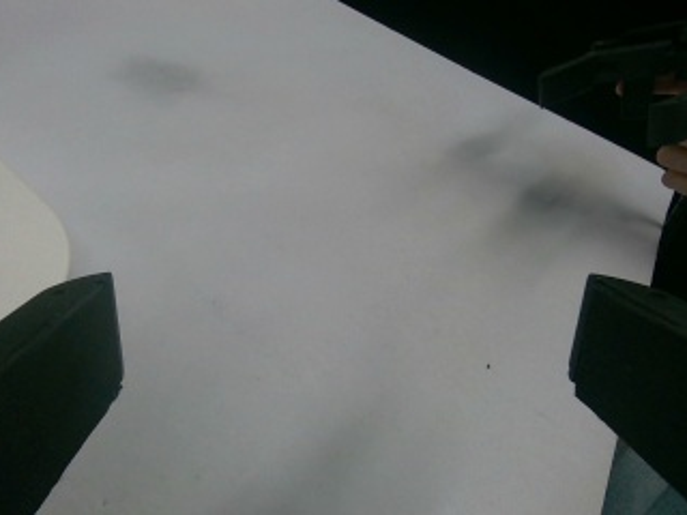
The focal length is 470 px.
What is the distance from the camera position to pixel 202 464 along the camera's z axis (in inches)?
5.82

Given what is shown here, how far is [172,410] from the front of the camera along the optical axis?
15.7 cm

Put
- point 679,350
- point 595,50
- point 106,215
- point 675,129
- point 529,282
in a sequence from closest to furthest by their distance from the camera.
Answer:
point 679,350, point 106,215, point 675,129, point 529,282, point 595,50

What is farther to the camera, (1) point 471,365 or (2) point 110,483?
(1) point 471,365

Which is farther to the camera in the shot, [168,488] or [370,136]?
[370,136]

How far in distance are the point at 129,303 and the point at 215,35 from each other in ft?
1.025

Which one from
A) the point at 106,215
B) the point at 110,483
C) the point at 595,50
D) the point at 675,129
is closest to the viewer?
the point at 110,483

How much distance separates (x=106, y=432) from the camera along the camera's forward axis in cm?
14.4

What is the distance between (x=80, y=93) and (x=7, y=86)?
0.039m

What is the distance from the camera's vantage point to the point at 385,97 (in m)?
0.429

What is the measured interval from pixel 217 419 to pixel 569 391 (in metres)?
0.170

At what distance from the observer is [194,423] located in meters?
0.157

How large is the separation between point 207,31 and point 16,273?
1.115 ft

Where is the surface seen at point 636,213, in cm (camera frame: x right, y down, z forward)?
(25.3, -3.8, 42.6)

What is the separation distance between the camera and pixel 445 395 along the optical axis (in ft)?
0.673

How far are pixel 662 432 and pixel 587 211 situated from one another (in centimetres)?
35.8

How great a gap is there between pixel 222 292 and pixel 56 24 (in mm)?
275

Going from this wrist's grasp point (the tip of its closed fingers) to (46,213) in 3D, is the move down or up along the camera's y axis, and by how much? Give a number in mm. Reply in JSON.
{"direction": "up", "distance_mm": 24}

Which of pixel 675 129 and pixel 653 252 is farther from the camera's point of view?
pixel 653 252

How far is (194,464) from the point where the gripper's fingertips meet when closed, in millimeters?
83

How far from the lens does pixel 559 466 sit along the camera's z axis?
199mm

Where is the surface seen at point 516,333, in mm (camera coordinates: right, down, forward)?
(90, 40, 252)

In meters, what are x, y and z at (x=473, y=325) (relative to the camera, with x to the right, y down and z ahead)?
(0.066, 0.035, 0.245)

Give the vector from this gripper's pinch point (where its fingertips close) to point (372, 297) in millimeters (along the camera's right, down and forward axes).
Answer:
(14, 12, 120)

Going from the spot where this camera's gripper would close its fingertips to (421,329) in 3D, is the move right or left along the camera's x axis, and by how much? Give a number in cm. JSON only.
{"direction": "right", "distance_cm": 3.8}

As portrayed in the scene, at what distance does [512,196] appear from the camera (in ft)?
1.209

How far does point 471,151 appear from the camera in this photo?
40.5 centimetres
